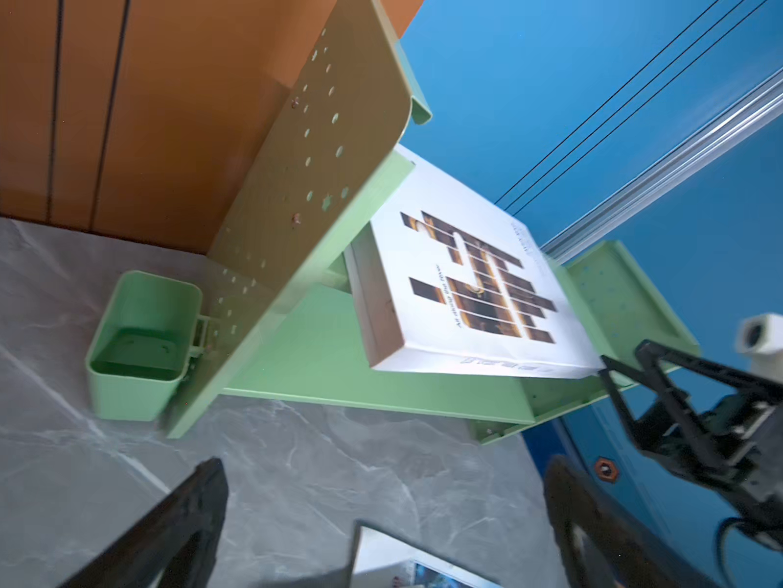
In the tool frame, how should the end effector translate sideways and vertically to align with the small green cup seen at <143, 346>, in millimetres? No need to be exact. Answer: Left by 247 mm; down by 112 mm.
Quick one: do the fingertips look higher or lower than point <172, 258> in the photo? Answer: Lower.
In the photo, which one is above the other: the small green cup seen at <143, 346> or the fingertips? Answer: The small green cup seen at <143, 346>.
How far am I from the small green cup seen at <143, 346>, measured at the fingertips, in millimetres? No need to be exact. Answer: 348 mm.
